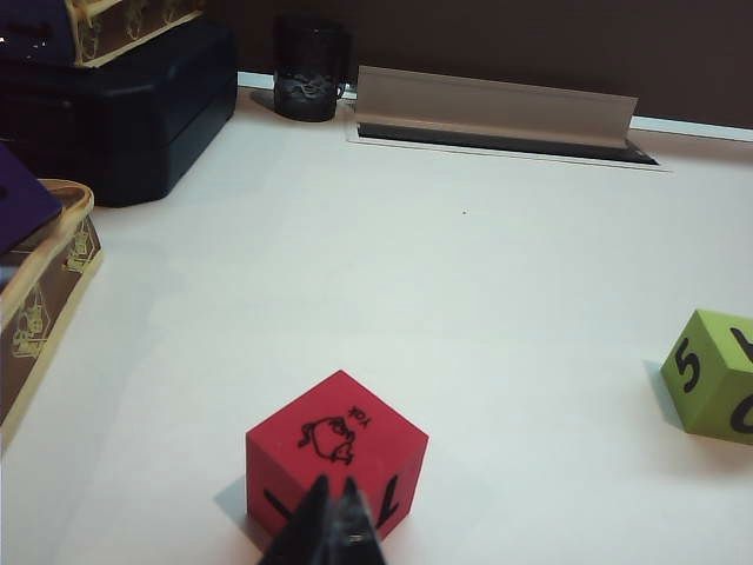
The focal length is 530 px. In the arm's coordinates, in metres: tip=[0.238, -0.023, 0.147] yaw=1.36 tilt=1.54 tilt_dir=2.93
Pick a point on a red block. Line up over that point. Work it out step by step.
Red block: pixel (335, 432)
Going straight down, the gripper lands: below the image
Error right in the image ≈ -0.003 m
Error up in the image ≈ 0.082 m
Image right, in the arm's axes = (cos(yaw), sin(yaw)) = (cos(1.36), sin(1.36)) = (0.209, 0.978)
Image up, in the arm's axes = (-sin(yaw), cos(yaw)) = (-0.978, 0.209)
Move = error right × image right + error up × image up = -0.003 × (0.209, 0.978) + 0.082 × (-0.978, 0.209) = (-0.081, 0.014) m
New position = tip + move = (0.238, -0.023) + (-0.081, 0.014) = (0.157, -0.009) m
Distance to move = √((-0.081)² + 0.014²) = 0.082 m
Lined up to begin with (within 0.02 m)? 0.082 ≥ 0.02, so no
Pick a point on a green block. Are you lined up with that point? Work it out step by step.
Green block: pixel (707, 370)
Going straight down, the gripper lands: below the image
Error right in the image ≈ 0.190 m
Error up in the image ≈ 0.163 m
Image right, in the arm's axes = (cos(yaw), sin(yaw)) = (cos(1.36), sin(1.36)) = (0.209, 0.978)
Image up, in the arm's axes = (-sin(yaw), cos(yaw)) = (-0.978, 0.209)
Move = error right × image right + error up × image up = 0.190 × (0.209, 0.978) + 0.163 × (-0.978, 0.209) = (-0.120, 0.220) m
New position = tip + move = (0.238, -0.023) + (-0.120, 0.220) = (0.118, 0.197) m
Distance to move = √((-0.120)² + 0.220²) = 0.251 m
Lined up (within 0.02 m)? 0.251 ≥ 0.02, so no
